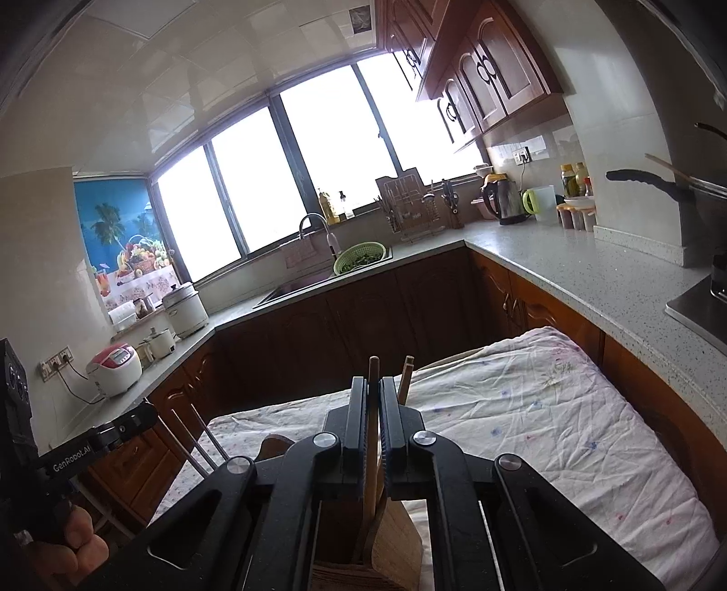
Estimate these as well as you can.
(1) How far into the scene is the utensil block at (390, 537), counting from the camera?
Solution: About 0.143 m.
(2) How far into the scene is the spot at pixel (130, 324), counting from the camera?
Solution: About 1.304 m.
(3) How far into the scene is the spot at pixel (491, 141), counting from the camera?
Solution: About 1.484 m.
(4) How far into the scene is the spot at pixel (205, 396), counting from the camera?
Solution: About 1.207 m.
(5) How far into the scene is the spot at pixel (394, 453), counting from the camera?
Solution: About 0.075 m.
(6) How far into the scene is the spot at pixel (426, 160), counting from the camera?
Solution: About 1.729 m.
